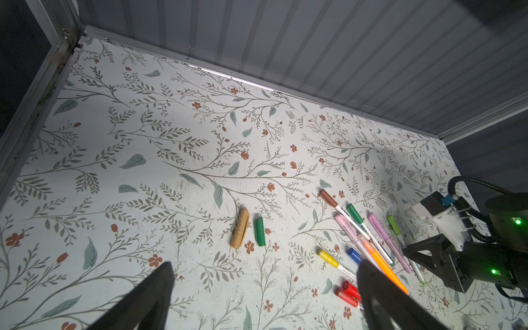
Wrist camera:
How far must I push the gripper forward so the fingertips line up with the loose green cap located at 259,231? 16.0 cm
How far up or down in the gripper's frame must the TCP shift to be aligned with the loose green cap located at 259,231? 13.4 cm down
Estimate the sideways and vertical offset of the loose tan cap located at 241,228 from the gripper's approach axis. 3.3 cm to the left, 12.1 cm down
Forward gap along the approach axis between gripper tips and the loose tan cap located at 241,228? 15.2 cm
